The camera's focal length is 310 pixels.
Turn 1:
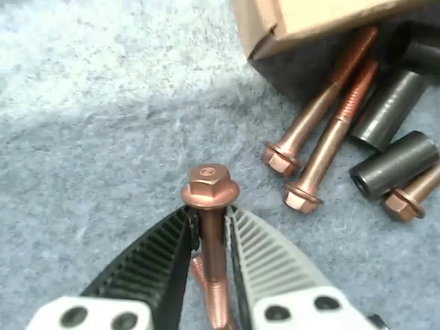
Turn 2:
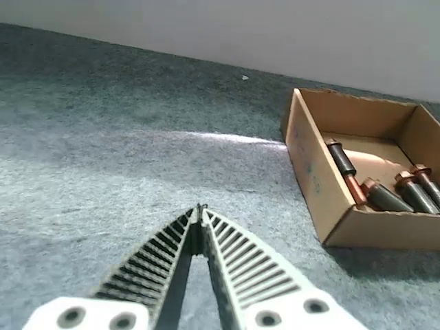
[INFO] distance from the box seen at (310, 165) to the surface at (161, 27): 11 in
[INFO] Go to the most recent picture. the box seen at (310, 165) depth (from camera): 11 in
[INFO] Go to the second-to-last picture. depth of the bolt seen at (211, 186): 5 in
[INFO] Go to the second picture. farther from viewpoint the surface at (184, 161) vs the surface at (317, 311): The surface at (184, 161)
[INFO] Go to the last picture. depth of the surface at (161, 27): 16 in
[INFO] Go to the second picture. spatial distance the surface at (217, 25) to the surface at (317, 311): 16 in
